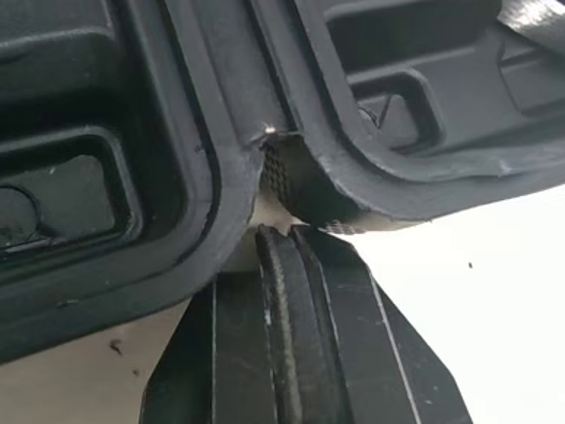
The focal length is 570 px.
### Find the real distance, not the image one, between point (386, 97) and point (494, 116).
2.1 centimeters or so.

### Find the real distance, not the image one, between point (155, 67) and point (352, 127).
2.5 centimeters or so.

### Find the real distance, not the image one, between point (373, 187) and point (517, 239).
6.4 centimeters or so.

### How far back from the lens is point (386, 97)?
Around 9.6 centimeters.

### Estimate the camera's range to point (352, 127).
That's 7.0 centimeters.

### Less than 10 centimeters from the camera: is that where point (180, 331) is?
Yes.

